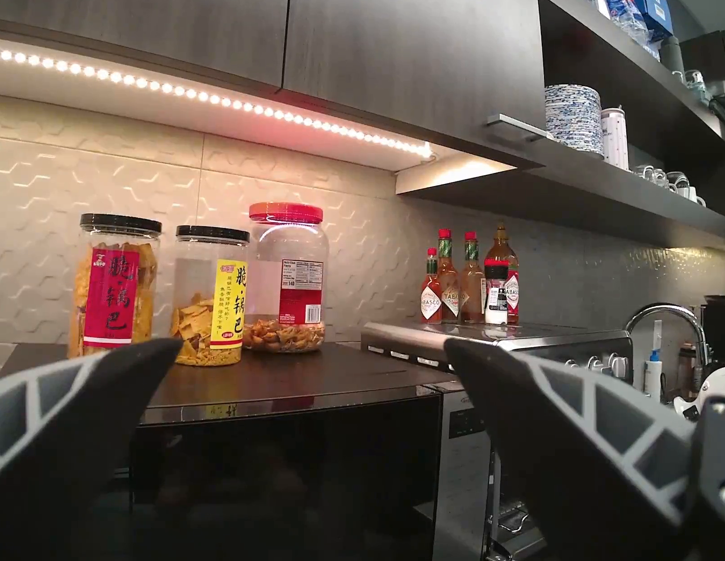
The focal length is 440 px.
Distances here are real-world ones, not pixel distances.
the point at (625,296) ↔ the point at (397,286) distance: 1.100 m.
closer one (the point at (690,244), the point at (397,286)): The point at (397,286).
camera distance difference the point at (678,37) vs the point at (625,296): 0.627 m.
